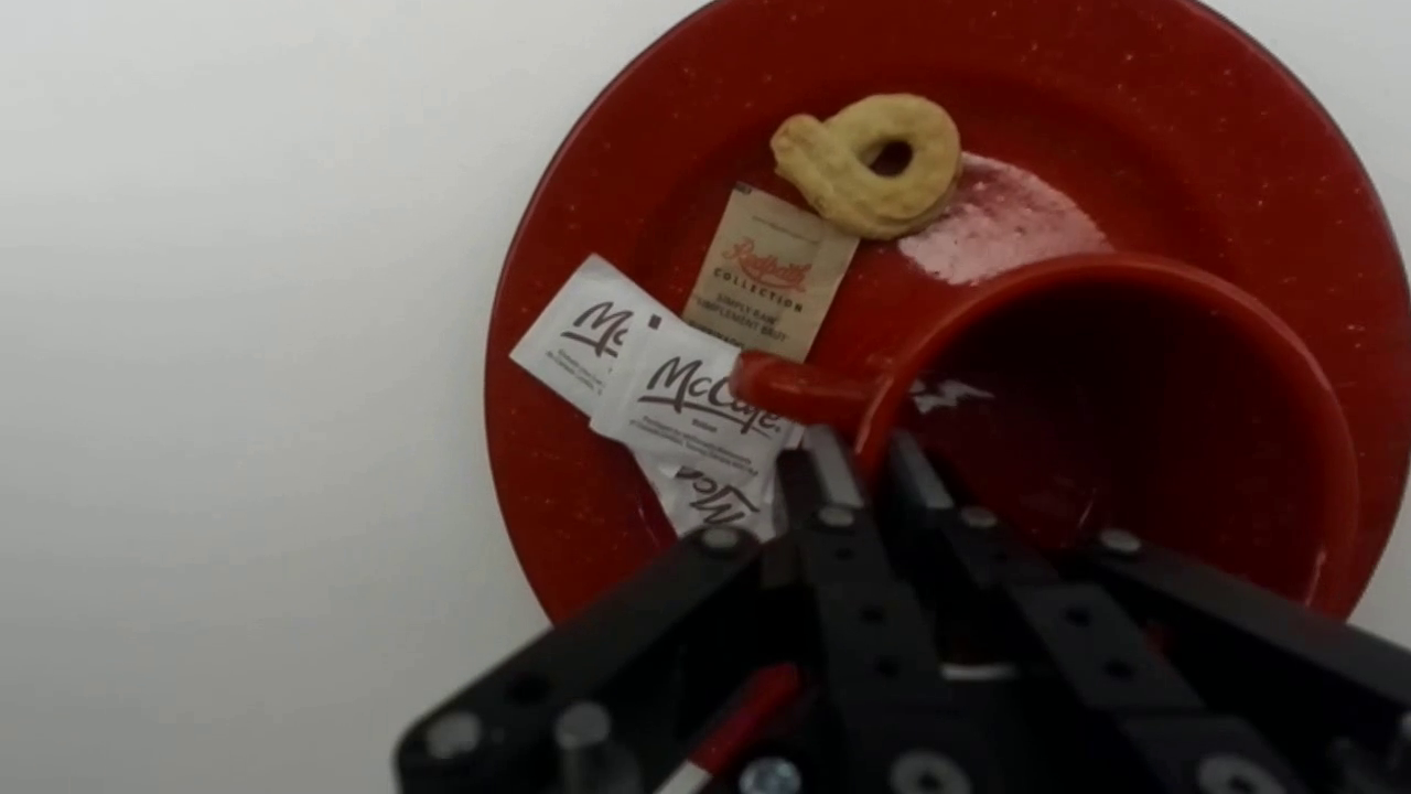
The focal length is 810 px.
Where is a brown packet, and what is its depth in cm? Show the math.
Pixel: (781, 255)
Edge pixels: (738, 346), (798, 210)
Span in the image = √((798 - 738)² + (346 - 210)²) = 149 px
True span ≈ 4.5 cm
Distance = focal length · true span / span in the image = 810 · 4.5 / 149 = 24.5 cm
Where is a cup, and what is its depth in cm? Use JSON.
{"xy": [1109, 393], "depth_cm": 21.0}
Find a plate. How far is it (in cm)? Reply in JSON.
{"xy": [1124, 100], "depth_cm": 22.0}
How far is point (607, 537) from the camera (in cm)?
26.0
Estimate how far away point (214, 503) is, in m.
0.290
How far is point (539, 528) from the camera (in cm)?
25.8
